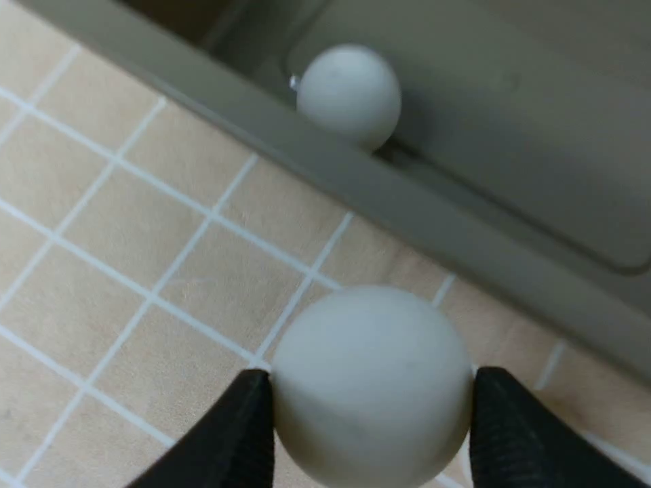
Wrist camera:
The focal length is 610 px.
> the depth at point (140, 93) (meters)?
Roughly 0.27 m.
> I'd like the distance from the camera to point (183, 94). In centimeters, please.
Roughly 16 cm.
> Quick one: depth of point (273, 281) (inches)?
Roughly 9 in.
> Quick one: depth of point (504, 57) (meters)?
Roughly 0.27 m.
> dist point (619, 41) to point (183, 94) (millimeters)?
Roughly 203 mm.
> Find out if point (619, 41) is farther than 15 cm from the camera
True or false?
True.
